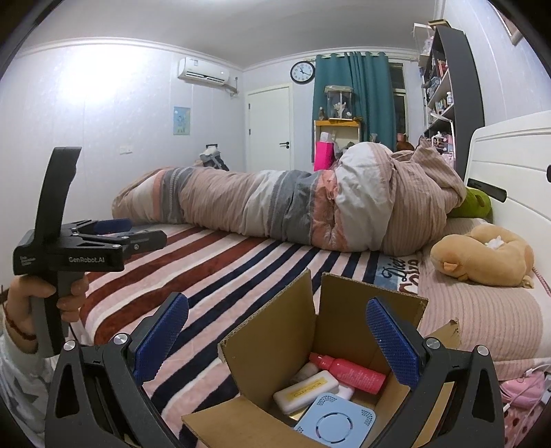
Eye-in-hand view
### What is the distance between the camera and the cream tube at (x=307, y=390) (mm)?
216 mm

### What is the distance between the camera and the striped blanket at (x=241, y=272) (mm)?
580 mm

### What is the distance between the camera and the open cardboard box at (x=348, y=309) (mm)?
234 mm

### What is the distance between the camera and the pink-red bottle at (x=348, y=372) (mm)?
232 mm

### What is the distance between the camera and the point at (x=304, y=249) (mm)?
714 mm

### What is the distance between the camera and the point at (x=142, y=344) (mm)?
63 mm

